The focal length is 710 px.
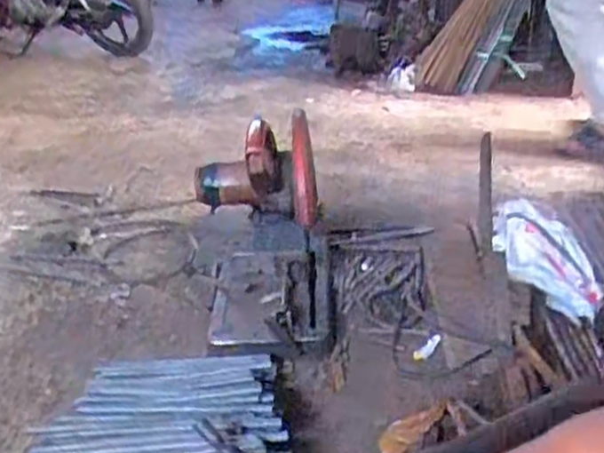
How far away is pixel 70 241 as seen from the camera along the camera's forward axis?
198.0 cm

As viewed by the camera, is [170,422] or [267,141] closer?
[170,422]

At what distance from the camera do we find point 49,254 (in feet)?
6.278

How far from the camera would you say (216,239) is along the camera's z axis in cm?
189.4

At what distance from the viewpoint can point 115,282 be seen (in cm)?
174.9

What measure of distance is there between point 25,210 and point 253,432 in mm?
1368

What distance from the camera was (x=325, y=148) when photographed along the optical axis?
223.7cm

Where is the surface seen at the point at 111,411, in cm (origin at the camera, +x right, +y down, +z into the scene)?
(-31.9, 31.1, 117.2)

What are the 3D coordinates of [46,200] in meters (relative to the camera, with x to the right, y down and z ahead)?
(-0.806, -0.083, 2.197)

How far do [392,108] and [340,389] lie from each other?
140.9 cm

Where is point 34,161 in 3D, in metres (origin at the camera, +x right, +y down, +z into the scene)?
(-0.970, -0.237, 2.520)

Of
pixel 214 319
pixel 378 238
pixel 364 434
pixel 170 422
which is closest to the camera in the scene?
pixel 170 422

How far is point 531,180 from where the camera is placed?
2098mm

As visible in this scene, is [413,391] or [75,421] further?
[413,391]

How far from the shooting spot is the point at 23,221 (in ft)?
6.908

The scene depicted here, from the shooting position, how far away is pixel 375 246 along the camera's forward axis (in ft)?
5.782

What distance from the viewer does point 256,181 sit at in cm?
139.7

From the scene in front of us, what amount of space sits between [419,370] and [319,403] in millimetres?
216

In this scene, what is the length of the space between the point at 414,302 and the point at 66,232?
3.506 ft

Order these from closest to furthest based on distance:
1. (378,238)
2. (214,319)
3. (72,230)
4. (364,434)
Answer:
(364,434) → (214,319) → (378,238) → (72,230)

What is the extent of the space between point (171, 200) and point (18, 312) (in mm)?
553

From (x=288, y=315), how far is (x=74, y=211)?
103.3 centimetres

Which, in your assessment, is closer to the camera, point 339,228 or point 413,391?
point 413,391
